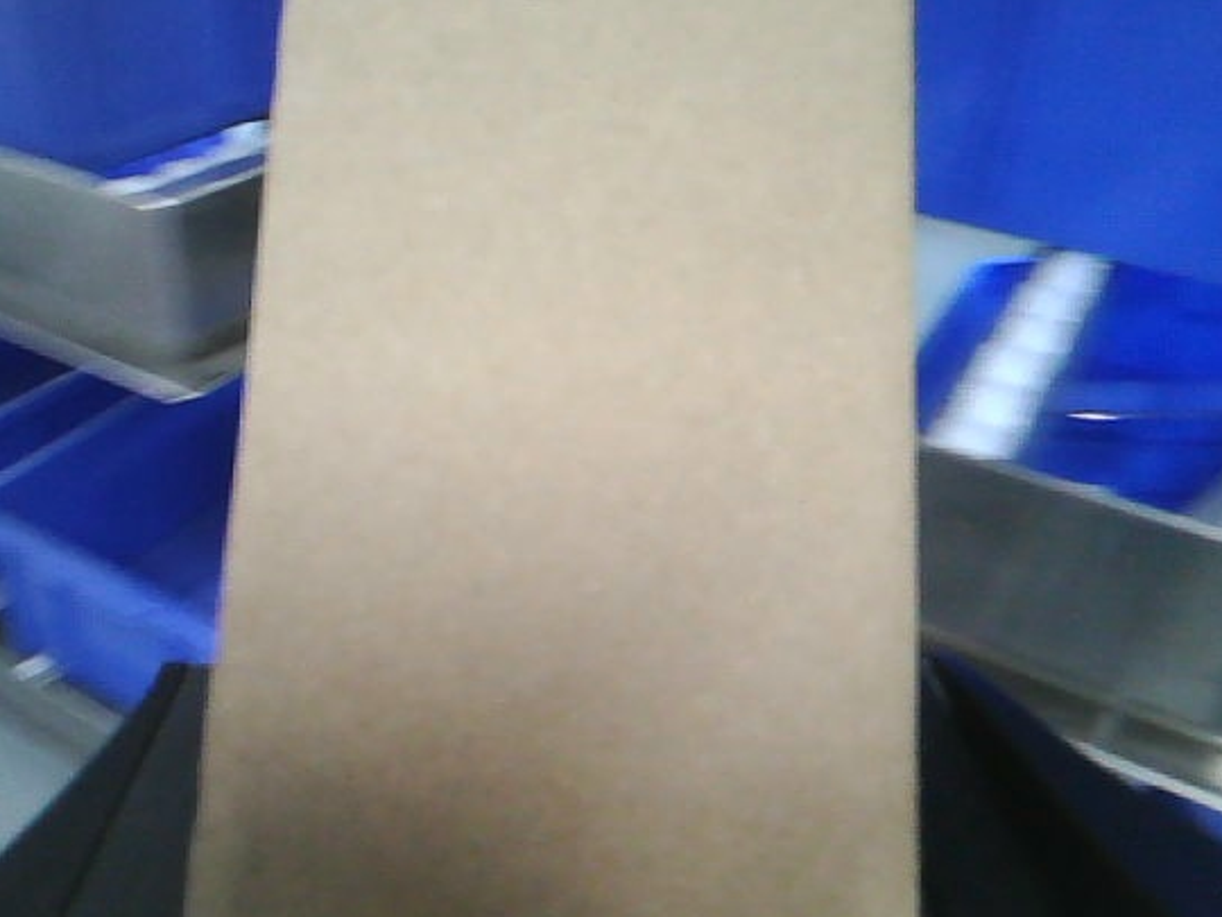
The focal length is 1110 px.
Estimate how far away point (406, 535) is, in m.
0.081
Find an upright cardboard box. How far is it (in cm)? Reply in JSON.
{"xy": [573, 442], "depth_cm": 8.1}
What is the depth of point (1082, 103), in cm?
49.1
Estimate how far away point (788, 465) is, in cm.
8.1
